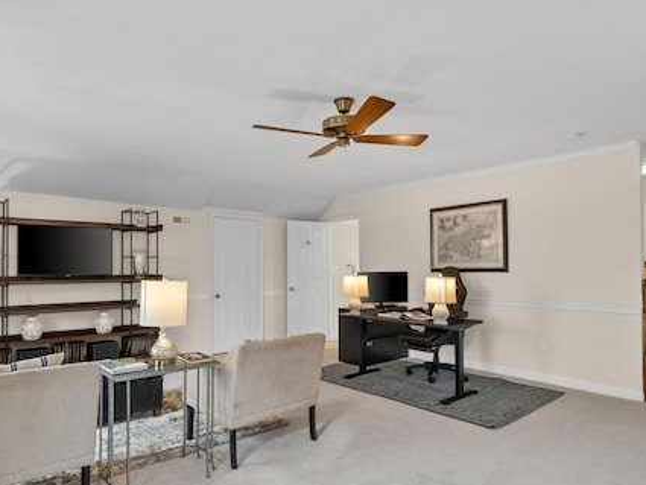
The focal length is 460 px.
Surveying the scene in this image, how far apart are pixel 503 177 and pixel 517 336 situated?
183 cm

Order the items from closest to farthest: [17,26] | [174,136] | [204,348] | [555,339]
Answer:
1. [17,26]
2. [174,136]
3. [555,339]
4. [204,348]

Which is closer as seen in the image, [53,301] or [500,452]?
[500,452]

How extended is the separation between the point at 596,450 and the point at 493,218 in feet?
9.35

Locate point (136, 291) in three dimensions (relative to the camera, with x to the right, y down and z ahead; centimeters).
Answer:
(-240, 63, 581)

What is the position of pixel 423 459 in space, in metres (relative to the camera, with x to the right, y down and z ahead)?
(0.67, 1.45, 3.02)

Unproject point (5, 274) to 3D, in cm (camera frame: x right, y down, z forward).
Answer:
(-345, 35, 489)

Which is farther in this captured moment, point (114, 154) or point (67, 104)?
point (114, 154)

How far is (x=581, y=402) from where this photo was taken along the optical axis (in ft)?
14.0

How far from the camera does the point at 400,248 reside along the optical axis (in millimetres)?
6457

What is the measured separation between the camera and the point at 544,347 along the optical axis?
4.98 meters

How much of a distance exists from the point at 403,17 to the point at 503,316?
4054 mm

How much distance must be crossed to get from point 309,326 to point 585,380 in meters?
4.14

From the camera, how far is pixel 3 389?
2059 mm

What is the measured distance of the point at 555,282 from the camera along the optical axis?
4.94m

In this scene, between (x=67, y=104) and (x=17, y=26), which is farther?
(x=67, y=104)

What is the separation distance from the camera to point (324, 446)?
324 centimetres

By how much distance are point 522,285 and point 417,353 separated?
5.57 feet

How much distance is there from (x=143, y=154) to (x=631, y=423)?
16.5ft

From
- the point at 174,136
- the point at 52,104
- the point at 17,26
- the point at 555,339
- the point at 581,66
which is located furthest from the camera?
the point at 555,339

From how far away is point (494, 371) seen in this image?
17.5 feet

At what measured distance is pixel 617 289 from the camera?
14.8 ft

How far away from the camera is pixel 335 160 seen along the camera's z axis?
5.06 meters
